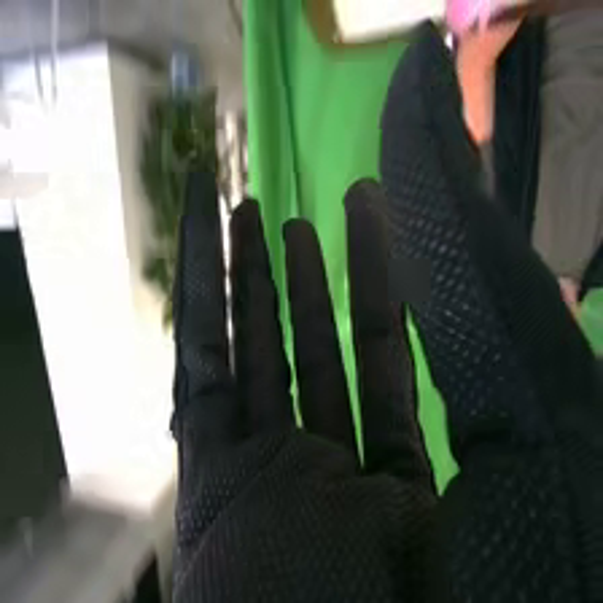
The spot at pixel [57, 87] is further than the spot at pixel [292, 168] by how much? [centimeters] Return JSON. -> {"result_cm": 112}
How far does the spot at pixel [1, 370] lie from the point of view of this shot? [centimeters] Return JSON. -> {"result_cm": 62}
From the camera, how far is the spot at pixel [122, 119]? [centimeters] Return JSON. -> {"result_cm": 247}
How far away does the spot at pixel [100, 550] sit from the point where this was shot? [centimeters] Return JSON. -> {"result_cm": 230}
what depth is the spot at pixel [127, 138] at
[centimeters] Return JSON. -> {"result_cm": 251}
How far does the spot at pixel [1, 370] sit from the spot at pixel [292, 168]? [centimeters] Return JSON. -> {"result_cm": 104}
